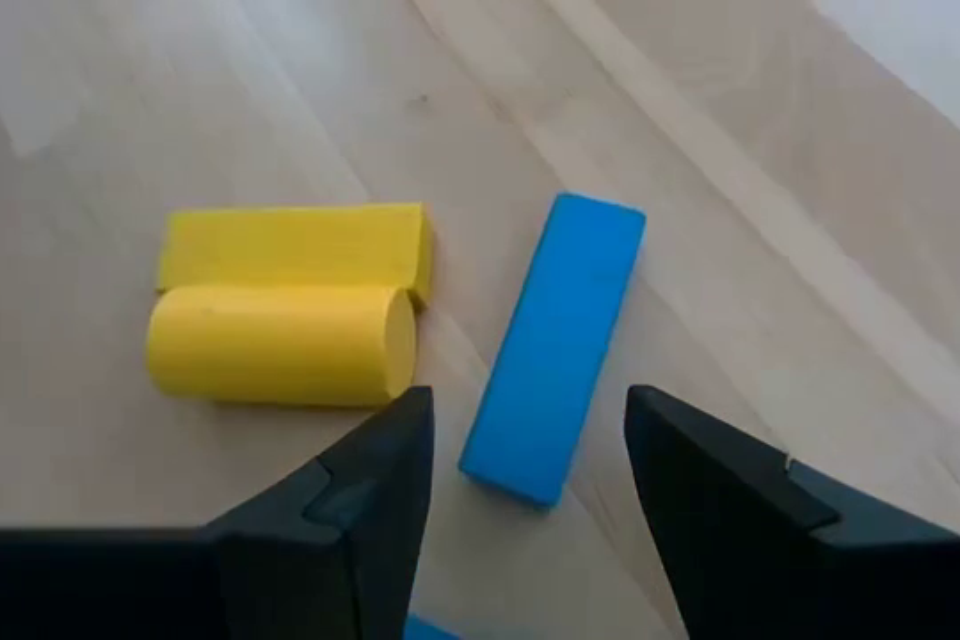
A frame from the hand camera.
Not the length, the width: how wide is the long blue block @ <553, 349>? 2.4 cm
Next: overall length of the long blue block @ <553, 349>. 7.6 cm
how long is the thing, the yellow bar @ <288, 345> 6.5 cm
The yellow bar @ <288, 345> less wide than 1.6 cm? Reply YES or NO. NO
